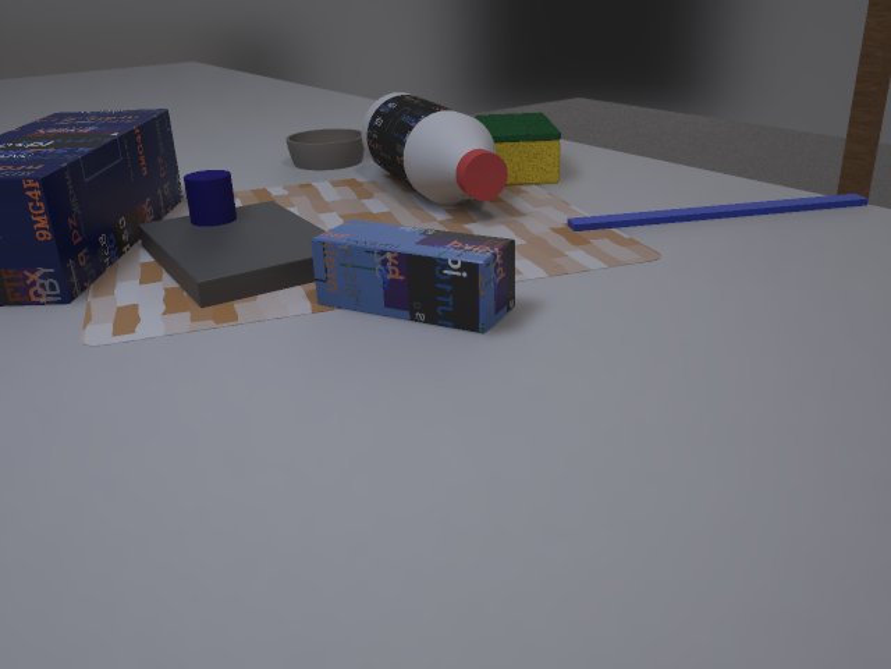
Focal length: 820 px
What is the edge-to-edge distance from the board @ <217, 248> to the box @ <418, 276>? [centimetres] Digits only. 1.3
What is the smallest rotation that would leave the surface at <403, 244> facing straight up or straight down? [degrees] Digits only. 2
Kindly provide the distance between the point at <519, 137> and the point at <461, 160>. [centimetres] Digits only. 10.0
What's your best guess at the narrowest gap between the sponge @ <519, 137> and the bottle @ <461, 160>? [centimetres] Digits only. 0.8
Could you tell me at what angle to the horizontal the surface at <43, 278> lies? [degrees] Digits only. 90
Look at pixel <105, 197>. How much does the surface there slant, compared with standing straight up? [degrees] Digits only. 0
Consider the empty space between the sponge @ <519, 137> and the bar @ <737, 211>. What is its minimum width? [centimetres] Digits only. 10.1
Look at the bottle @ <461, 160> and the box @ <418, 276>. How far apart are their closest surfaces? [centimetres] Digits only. 10.7
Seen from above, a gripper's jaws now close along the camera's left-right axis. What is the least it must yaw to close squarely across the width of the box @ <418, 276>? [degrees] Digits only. 62
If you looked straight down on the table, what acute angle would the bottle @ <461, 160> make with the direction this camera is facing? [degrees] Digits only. 21
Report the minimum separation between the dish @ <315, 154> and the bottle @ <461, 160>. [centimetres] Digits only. 3.0
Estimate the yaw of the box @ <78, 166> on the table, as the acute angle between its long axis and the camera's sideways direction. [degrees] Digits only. 90
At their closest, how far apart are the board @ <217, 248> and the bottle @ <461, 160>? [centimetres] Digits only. 8.6
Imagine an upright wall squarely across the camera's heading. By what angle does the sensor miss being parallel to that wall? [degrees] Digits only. 24
